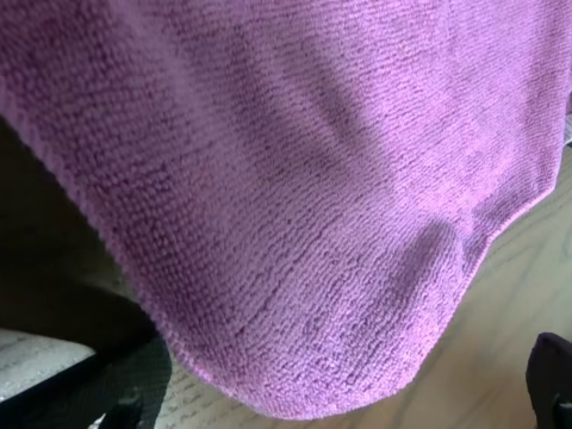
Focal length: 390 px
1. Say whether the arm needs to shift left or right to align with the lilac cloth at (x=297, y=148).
Left
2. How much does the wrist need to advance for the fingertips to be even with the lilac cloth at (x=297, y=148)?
3.7 centimeters
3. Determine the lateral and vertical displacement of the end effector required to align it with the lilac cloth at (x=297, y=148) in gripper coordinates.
Left: 1.2 centimeters and up: 4.1 centimeters
